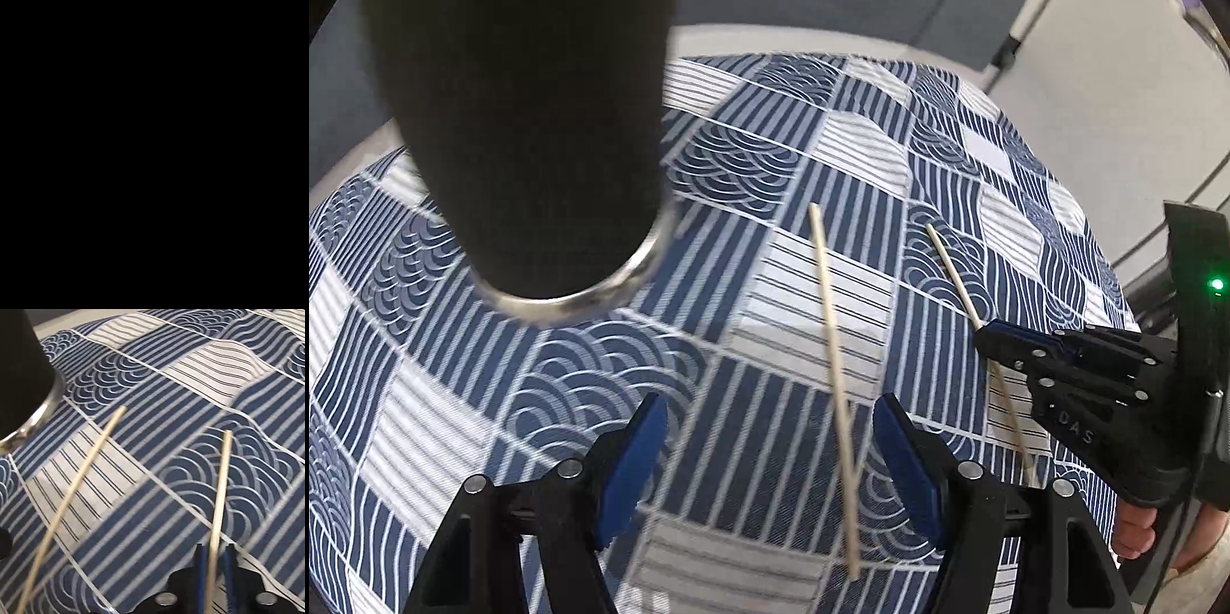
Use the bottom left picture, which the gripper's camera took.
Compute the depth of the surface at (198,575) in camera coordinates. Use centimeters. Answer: 8.5 cm
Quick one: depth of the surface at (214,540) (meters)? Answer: 0.124 m
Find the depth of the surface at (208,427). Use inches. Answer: 6.5 in
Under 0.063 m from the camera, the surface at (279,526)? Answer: No
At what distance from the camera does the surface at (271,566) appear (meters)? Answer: 0.109 m
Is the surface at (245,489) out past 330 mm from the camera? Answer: No
